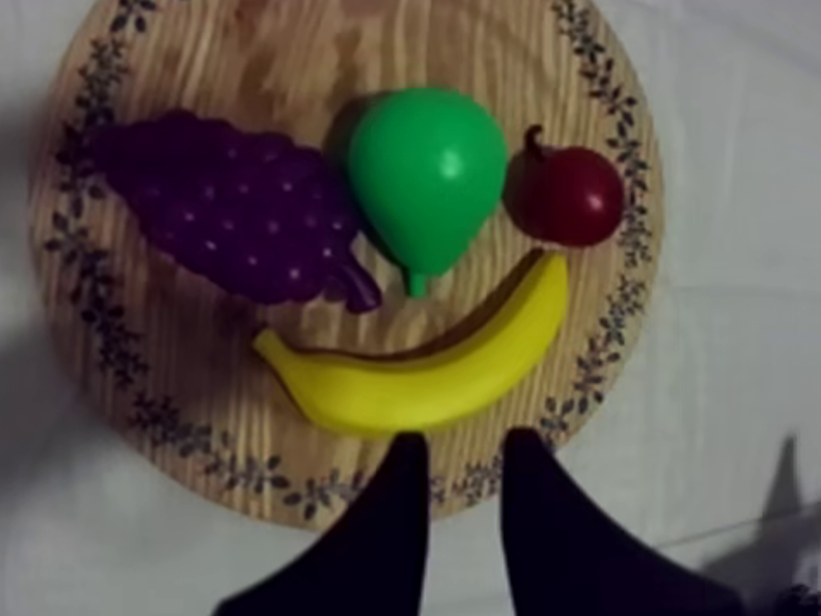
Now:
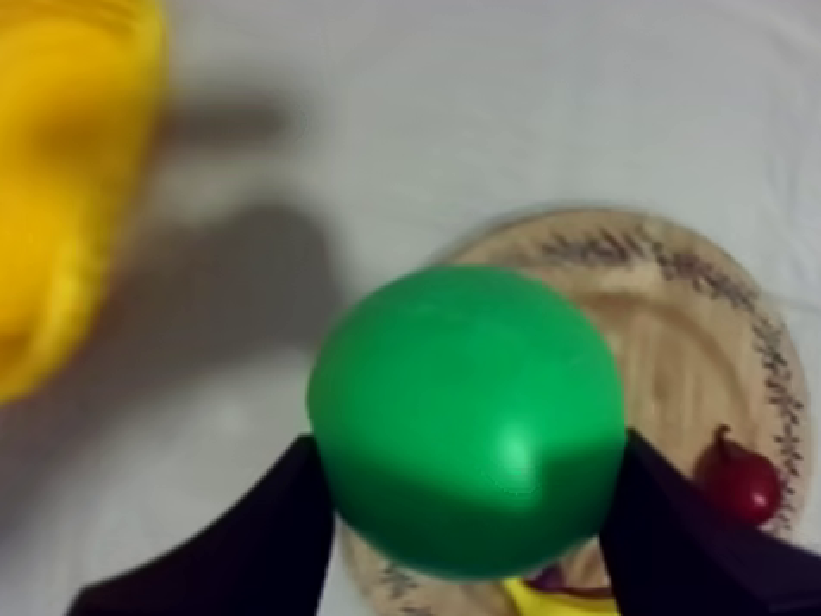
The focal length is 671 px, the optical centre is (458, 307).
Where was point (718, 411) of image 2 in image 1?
[524, 108]
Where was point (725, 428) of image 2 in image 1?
[536, 129]
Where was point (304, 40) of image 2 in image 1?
out of view
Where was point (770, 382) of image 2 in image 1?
[585, 71]
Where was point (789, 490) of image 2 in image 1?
[638, 208]
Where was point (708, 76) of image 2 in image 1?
out of view
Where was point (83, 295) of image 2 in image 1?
out of view
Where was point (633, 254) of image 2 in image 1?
out of view
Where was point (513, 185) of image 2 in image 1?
out of view
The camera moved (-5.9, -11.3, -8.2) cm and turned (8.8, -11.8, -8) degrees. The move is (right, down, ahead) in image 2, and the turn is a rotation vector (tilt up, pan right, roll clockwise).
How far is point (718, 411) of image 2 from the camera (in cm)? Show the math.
Same point in image 1: (524, 108)
Lens distortion: too large to triangulate
Depth by eye ≈ 42.2 cm
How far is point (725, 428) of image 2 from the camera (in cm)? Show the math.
Same point in image 1: (536, 129)
Lens distortion: too large to triangulate
Depth by eye ≈ 42.2 cm
